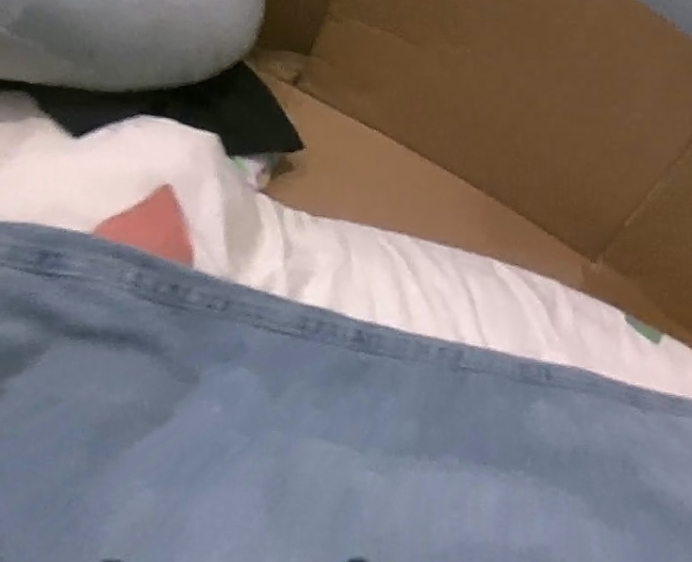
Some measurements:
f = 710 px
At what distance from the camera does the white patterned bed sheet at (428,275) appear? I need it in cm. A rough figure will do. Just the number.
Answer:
43
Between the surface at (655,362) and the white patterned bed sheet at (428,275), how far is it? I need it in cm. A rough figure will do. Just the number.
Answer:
19
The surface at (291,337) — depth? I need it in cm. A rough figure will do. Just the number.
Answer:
35
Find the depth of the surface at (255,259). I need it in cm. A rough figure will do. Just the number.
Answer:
38
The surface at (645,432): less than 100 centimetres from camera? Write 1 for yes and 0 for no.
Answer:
1
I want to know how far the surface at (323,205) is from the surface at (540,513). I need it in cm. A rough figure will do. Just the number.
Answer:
26
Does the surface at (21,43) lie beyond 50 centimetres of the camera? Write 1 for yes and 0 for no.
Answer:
0
